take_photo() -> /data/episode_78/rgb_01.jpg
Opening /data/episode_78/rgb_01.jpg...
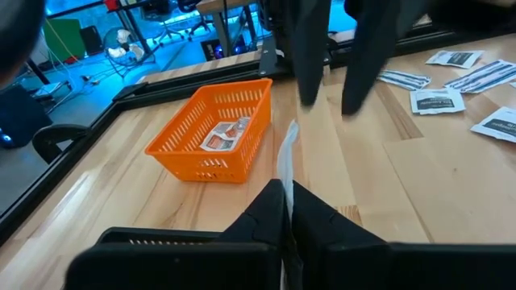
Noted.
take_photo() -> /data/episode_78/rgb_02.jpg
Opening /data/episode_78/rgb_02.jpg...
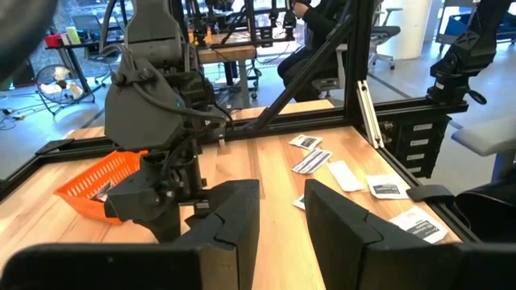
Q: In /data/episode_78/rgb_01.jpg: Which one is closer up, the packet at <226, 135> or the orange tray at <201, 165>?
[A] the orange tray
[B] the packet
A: [A]
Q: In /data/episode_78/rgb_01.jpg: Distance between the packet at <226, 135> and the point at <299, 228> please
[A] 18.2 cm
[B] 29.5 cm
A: [B]
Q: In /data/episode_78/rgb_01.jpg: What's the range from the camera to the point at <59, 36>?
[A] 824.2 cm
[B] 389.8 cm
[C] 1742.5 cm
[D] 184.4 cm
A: [B]
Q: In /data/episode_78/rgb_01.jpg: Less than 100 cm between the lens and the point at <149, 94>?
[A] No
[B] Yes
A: [B]
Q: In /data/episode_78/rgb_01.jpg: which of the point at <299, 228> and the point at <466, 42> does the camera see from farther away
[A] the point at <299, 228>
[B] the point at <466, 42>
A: [B]
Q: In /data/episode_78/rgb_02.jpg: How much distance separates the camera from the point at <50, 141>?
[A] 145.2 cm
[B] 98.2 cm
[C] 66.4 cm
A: [C]
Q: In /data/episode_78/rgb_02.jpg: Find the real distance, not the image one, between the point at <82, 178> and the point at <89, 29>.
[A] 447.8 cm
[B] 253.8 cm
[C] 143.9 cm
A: [A]
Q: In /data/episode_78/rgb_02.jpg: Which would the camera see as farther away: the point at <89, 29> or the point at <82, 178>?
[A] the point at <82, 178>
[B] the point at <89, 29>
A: [B]
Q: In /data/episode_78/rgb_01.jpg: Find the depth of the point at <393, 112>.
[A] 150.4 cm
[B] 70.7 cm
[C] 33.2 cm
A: [C]
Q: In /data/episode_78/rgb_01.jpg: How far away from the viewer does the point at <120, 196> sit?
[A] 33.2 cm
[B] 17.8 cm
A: [A]
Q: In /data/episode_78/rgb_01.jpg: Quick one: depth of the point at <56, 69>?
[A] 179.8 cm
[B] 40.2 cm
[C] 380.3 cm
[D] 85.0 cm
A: [C]
